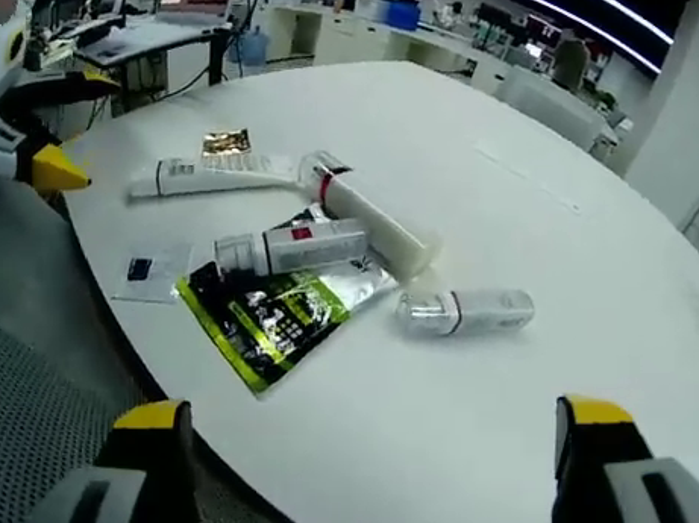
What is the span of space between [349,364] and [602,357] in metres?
0.270

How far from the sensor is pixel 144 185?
27.2cm

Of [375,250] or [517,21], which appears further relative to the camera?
[517,21]

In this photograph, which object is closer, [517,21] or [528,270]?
[528,270]

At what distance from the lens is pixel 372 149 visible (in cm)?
43.1

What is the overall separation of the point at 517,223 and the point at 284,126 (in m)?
0.358

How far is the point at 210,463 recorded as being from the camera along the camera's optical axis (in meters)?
0.162

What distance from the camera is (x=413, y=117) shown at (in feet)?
1.842

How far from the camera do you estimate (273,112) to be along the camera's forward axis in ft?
1.540

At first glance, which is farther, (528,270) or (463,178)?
(463,178)

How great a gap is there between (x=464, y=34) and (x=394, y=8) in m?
2.621

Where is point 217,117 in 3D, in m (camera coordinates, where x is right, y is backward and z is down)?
(-0.211, -0.435, -0.224)

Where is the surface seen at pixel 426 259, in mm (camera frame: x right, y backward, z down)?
(67, -270, -1)

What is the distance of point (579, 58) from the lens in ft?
7.580

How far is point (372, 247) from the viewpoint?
0.285 meters

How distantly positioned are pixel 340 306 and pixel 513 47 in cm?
447.9

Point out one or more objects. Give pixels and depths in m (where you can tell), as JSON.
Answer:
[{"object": "long white tube", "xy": [219, 173], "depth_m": 0.302}, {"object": "round white table", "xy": [529, 443], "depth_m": 0.183}, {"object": "grey-capped bottle", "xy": [296, 249], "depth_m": 0.237}, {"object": "small clear bottle", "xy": [464, 308]}, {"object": "green-black sachet", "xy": [272, 323], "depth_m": 0.221}, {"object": "mesh chair", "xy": [14, 400]}]

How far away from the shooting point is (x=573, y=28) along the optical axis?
9.939ft
